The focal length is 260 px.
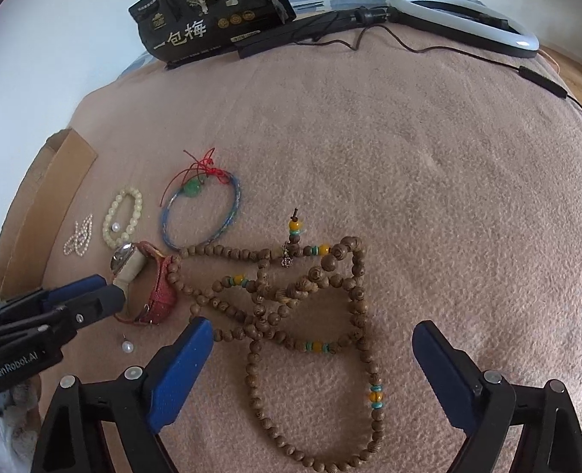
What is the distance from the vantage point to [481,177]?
14.0cm

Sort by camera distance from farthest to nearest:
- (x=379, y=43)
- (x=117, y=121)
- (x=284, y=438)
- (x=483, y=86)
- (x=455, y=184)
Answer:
(x=117, y=121)
(x=379, y=43)
(x=483, y=86)
(x=455, y=184)
(x=284, y=438)

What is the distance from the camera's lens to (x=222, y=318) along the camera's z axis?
0.146 meters

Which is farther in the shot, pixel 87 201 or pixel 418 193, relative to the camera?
pixel 87 201

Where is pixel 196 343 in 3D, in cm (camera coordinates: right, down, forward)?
(-3.9, 4.3, 9.6)

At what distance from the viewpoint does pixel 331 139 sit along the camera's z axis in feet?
0.598

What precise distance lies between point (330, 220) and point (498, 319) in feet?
0.376

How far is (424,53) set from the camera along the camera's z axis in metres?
0.213

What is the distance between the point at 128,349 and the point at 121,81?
1.866 feet

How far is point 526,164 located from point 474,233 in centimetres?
8.7

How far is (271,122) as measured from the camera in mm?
208

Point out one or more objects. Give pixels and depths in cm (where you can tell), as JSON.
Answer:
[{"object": "soft pink blanket", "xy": [437, 187], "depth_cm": 14.5}, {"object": "white wall", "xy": [51, 33]}]

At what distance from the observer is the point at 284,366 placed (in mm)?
127

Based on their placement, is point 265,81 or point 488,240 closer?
point 488,240

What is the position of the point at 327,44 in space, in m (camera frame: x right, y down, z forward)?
(0.039, -0.233, 0.256)

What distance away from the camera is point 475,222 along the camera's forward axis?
0.424ft

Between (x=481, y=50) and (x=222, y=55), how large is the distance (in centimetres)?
35.8

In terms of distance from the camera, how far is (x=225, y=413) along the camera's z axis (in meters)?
0.122
